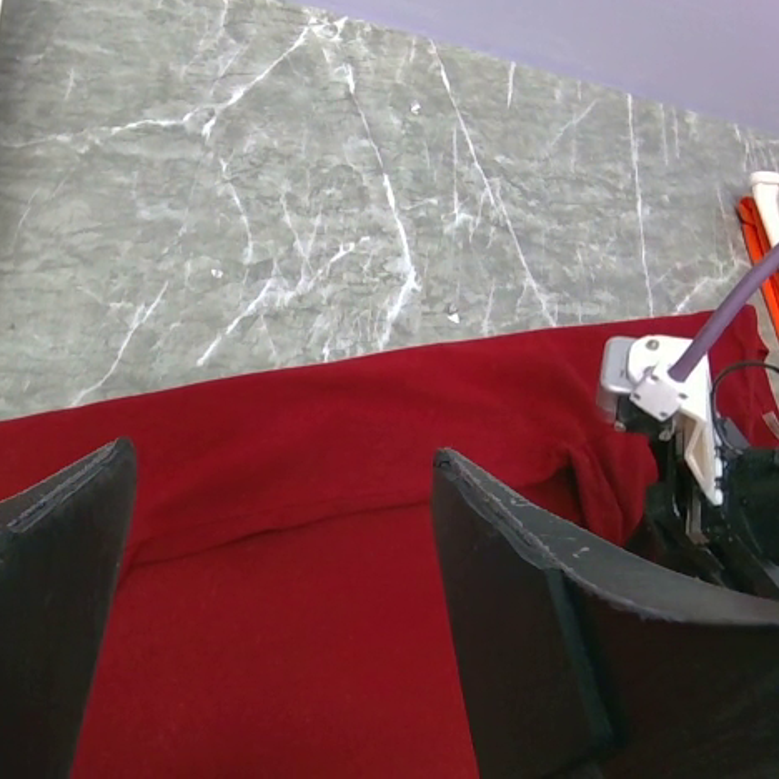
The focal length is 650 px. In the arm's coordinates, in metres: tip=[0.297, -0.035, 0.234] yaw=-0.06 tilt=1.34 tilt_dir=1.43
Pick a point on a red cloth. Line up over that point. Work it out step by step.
Red cloth: at (278, 641)
Going straight down, the gripper lands at: (148, 587)
Gap right in the picture ≈ 0.073 m
Gap up in the picture ≈ -0.024 m
Picture right, in the arm's axes = (cos(yaw), sin(yaw)) = (cos(-0.06), sin(-0.06)) = (0.998, -0.060)
Picture up, in the arm's axes = (-sin(yaw), cos(yaw)) = (0.060, 0.998)
Move = gap right · picture right + gap up · picture up = 0.073 · (0.998, -0.060) + (-0.024) · (0.060, 0.998) = (0.071, -0.028) m
Goal = tip + move = (0.297, -0.035) + (0.071, -0.028) = (0.368, -0.063) m
Length of the move = √(0.071² + (-0.028)²) = 0.076 m
Lined up already (within 0.02 m)? 0.076 ≥ 0.02, so no
